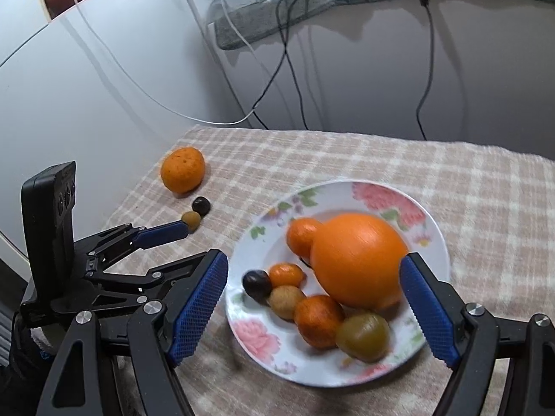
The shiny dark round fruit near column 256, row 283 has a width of 2.5 centimeters.
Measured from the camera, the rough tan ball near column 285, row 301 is 18.2 centimeters away.
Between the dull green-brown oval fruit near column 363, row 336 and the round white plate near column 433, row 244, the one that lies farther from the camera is the round white plate.
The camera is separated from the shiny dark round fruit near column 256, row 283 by 19.0 centimeters.
